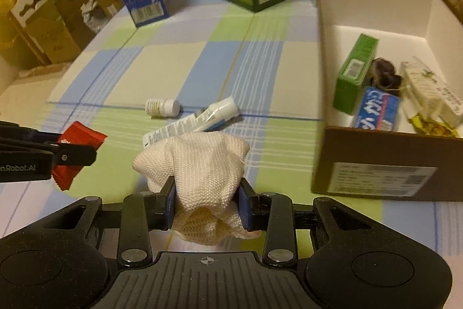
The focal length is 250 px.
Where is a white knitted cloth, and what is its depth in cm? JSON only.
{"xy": [206, 162], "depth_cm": 13.4}
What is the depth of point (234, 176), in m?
0.13
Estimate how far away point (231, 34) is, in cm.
47.3
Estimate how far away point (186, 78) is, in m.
0.42
